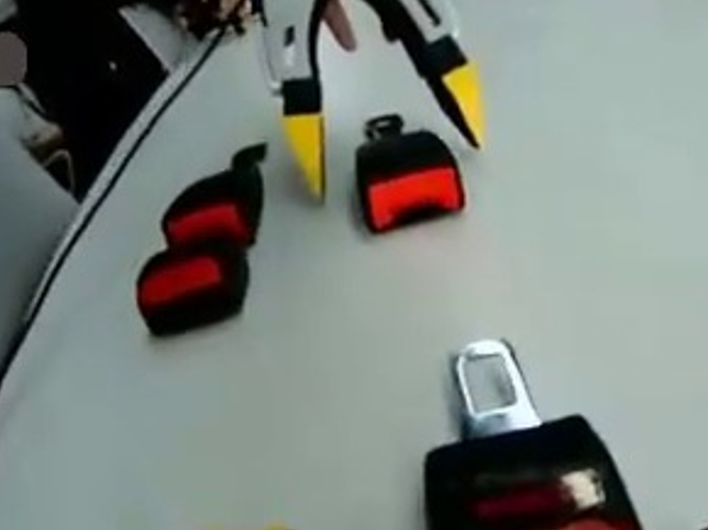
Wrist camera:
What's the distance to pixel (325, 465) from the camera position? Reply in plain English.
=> The photo places pixel (325, 465) at a depth of 15.6 cm.
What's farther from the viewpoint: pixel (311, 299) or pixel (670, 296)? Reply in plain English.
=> Of pixel (311, 299) and pixel (670, 296), the one sitting further away is pixel (311, 299).
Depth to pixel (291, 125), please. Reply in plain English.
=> The camera is separated from pixel (291, 125) by 27.7 cm.
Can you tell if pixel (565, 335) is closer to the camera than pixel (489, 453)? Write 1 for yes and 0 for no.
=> 0
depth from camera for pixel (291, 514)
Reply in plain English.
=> The distance from the camera to pixel (291, 514) is 14.4 cm.
